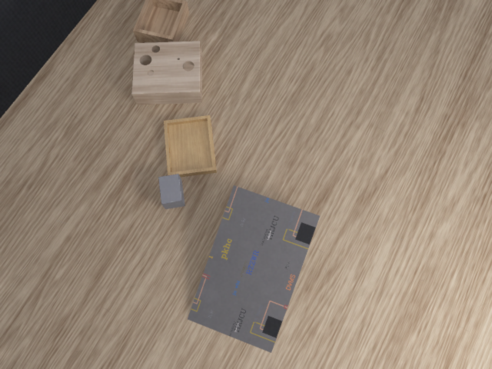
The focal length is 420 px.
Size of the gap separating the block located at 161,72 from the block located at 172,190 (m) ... 0.130
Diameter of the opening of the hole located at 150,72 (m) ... 0.010
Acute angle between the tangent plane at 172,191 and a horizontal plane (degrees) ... 0
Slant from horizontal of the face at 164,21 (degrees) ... 0
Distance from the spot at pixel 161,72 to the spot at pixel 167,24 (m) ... 0.117
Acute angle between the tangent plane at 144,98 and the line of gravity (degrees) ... 0
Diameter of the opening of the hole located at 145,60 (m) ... 0.019
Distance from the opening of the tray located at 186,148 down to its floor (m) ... 0.008
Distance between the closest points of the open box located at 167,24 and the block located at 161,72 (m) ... 0.008
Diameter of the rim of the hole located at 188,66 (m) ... 0.018
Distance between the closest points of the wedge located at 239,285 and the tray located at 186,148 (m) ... 0.049
